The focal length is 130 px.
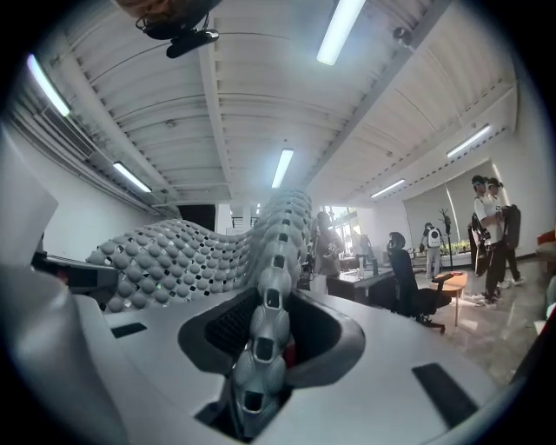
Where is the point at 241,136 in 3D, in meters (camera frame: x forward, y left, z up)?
(1.824, 0.604, 1.356)

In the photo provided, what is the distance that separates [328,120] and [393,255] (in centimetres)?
199.8

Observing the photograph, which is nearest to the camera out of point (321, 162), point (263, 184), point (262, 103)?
point (262, 103)

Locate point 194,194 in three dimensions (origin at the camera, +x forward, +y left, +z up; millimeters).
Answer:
(3274, 2387, 768)

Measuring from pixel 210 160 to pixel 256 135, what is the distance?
1027 millimetres

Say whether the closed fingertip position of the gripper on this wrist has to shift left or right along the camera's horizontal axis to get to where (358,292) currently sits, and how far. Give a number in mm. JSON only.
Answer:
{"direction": "right", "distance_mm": 863}

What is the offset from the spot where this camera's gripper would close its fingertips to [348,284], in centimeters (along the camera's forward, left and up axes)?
(110.1, -73.6, -60.9)

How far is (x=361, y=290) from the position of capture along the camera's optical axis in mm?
1239

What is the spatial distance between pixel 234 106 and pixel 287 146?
1.103 metres

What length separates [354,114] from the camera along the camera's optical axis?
57.71 inches

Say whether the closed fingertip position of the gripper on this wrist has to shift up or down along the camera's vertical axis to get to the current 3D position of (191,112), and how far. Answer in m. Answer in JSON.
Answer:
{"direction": "up", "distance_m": 1.488}

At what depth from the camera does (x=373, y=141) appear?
6.366 ft

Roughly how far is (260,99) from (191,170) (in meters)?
1.973

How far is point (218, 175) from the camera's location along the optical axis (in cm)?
267.7

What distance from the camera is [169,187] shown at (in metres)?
2.581

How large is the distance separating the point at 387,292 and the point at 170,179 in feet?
14.652

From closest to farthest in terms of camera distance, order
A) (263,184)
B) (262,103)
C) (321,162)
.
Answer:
(262,103), (321,162), (263,184)

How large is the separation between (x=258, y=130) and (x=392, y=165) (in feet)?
10.983

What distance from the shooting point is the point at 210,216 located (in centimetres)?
385.5

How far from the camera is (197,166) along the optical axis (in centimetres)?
227.1

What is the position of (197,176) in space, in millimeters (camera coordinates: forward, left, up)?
(2566, 1816, 1016)

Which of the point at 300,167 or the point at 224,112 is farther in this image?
the point at 300,167

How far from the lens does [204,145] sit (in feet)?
6.007

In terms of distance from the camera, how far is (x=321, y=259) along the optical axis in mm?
1648

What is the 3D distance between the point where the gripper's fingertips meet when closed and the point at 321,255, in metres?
1.697

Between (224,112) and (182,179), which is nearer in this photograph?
(224,112)
